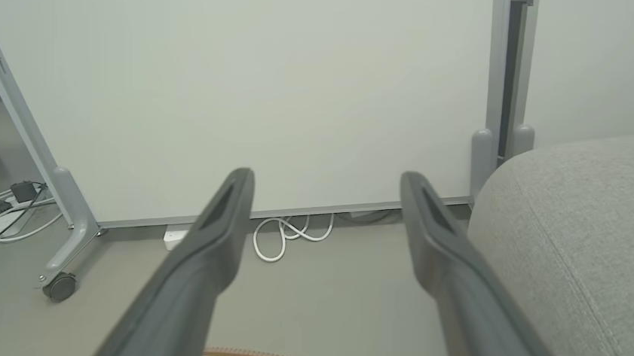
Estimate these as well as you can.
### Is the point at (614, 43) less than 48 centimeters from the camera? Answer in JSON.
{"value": false}

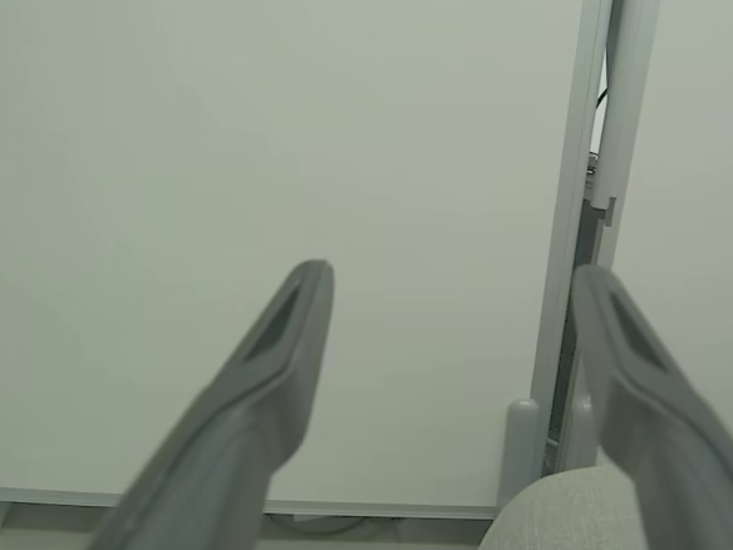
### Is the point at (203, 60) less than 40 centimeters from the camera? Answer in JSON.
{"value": false}

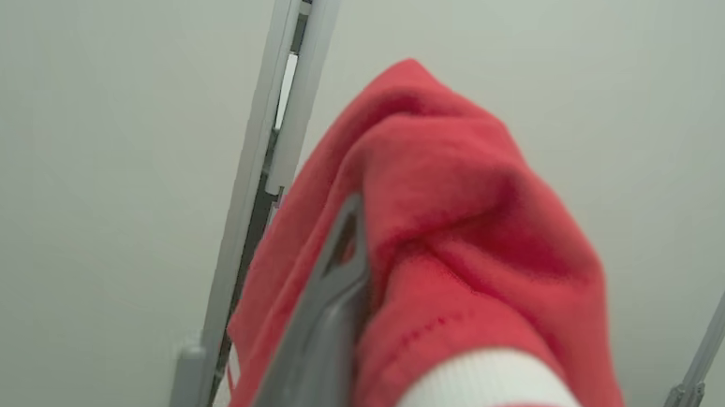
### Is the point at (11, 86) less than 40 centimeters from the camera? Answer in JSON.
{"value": false}

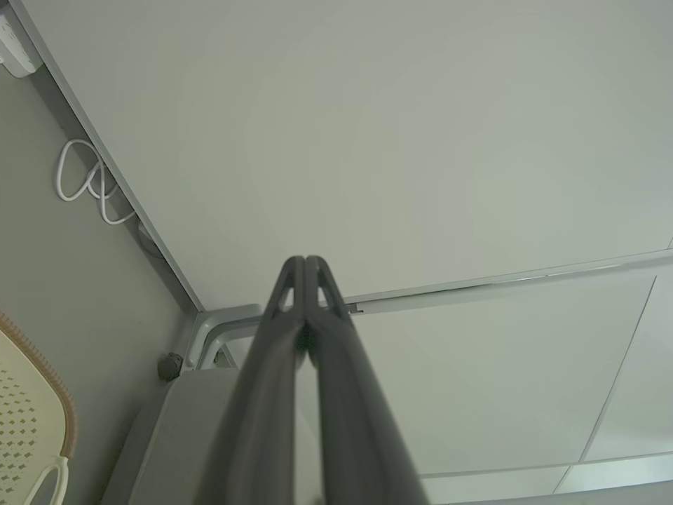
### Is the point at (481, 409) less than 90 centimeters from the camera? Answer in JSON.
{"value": false}

